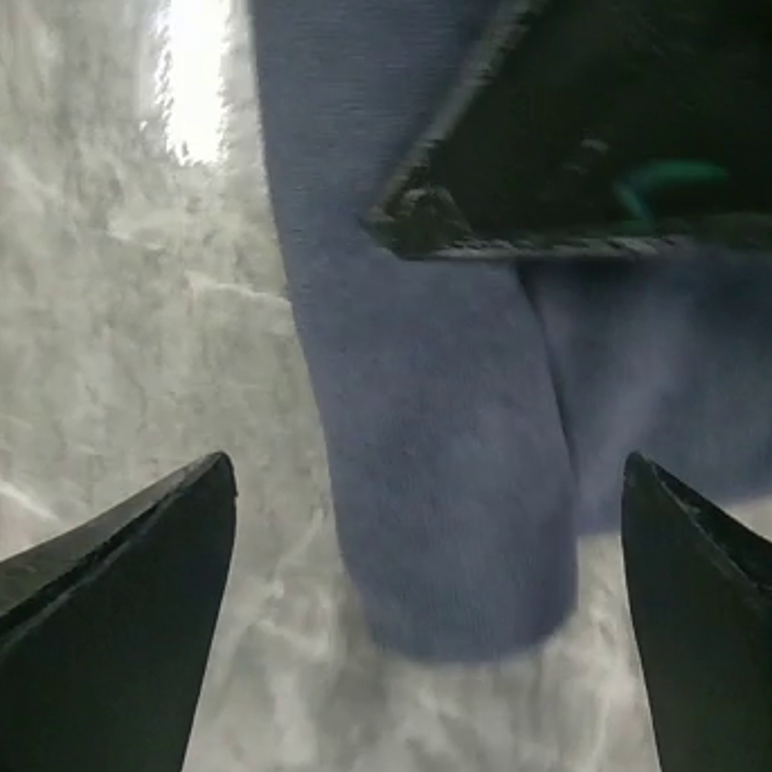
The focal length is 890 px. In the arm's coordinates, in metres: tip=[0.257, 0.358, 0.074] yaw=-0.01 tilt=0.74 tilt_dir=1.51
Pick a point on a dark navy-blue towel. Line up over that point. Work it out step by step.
Dark navy-blue towel: at (489, 395)
Going straight down, the gripper lands at: (422, 432)
Error right in the image ≈ 0.015 m
Error up in the image ≈ 0.008 m
Image right, in the arm's axes = (cos(yaw), sin(yaw)) = (cos(-0.01), sin(-0.01)) = (1.000, -0.010)
Image up, in the arm's axes = (-sin(yaw), cos(yaw)) = (0.010, 1.000)
Move = error right × image right + error up × image up = 0.015 × (1.000, -0.010) + 0.008 × (0.010, 1.000) = (0.015, 0.008) m
Goal = tip + move = (0.257, 0.358) + (0.015, 0.008) = (0.272, 0.366) m
Distance to move = √(0.015² + 0.008²) = 0.017 m
Lined up before moving (within 0.02 m)? 0.017 < 0.02, so yes
